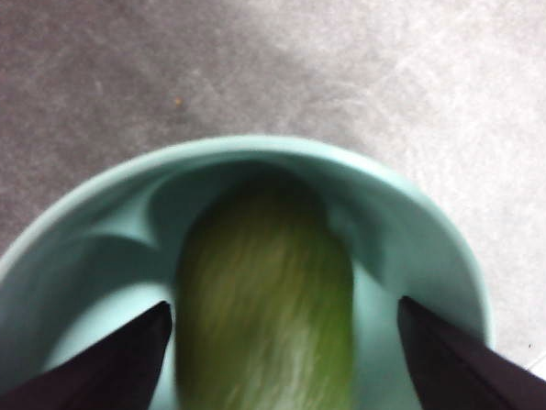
Q: distance between the bowl located at [398, 211] and the avocado located at [265, 311]?
(A) 39.4 cm
(B) 5.3 cm
(C) 10.4 cm
(D) 20.2 cm
(B) 5.3 cm
Compare the point at [14, 116] with the avocado located at [265, 311]: which one is closer to the camera?
(A) the point at [14, 116]
(B) the avocado located at [265, 311]
(B) the avocado located at [265, 311]
Give the depth of the bowl located at [398, 211] relative to the camera.
(A) 20.8 cm
(B) 12.4 cm
(C) 34.9 cm
(D) 58.4 cm
(B) 12.4 cm
camera to the point at [258, 56] distance pls
(A) 22.0 cm
(B) 13.2 cm
(B) 13.2 cm
How far from the point at [14, 116] is the point at [388, 269]?
(A) 12.3 cm
(B) 5.7 cm
(A) 12.3 cm
Kindly provide the distance between the point at [520, 194] and the point at [258, 56].
(A) 23.7 cm
(B) 49.7 cm
(C) 11.3 cm
(C) 11.3 cm
Give an estimate of the distance between the point at [493, 253] and the point at [483, 218]. [centimeters]
1.6 cm
i need the depth for the point at [119, 22]
(A) 12.5 cm
(B) 2.8 cm
(C) 5.9 cm
(A) 12.5 cm
